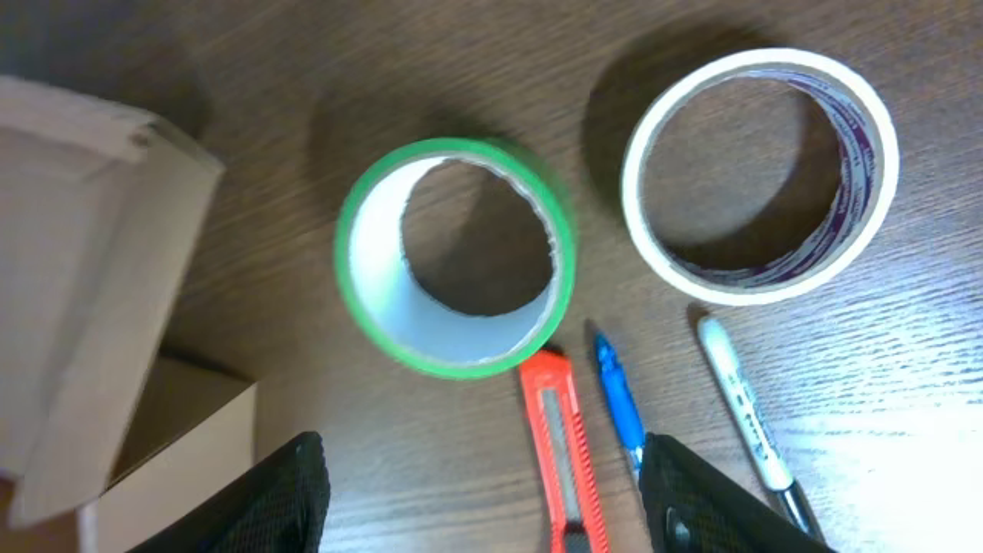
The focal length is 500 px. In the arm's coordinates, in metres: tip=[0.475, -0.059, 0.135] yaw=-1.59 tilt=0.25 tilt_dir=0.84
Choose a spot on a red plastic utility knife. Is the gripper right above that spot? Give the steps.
Red plastic utility knife: pixel (550, 404)
Spot straight below the gripper: (536, 308)
Error right in the image ≈ 0.004 m
Error up in the image ≈ -0.062 m
Image right, in the arm's axes = (cos(yaw), sin(yaw)) = (cos(-1.59), sin(-1.59)) = (-0.019, -1.000)
Image up, in the arm's axes = (-sin(yaw), cos(yaw)) = (1.000, -0.019)
Move = error right × image right + error up × image up = 0.004 × (-0.019, -1.000) + (-0.062) × (1.000, -0.019) = (-0.062, -0.003) m
Target = tip + move = (0.475, -0.059) + (-0.062, -0.003) = (0.413, -0.062) m
Length of the move = √((-0.062)² + (-0.003)²) = 0.062 m
Lined up (within 0.02 m)? 0.062 ≥ 0.02, so no
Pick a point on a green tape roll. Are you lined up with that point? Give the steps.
Green tape roll: pixel (455, 344)
Spot straight below the gripper: (536, 308)
Error right in the image ≈ -0.034 m
Error up in the image ≈ -0.023 m
Image right, in the arm's axes = (cos(yaw), sin(yaw)) = (cos(-1.59), sin(-1.59)) = (-0.019, -1.000)
Image up, in the arm's axes = (-sin(yaw), cos(yaw)) = (1.000, -0.019)
Move = error right × image right + error up × image up = -0.034 × (-0.019, -1.000) + (-0.023) × (1.000, -0.019) = (-0.022, 0.034) m
Target = tip + move = (0.475, -0.059) + (-0.022, 0.034) = (0.453, -0.025) m
Length of the move = √((-0.022)² + 0.034²) = 0.040 m
Lined up (within 0.02 m)? 0.040 ≥ 0.02, so no
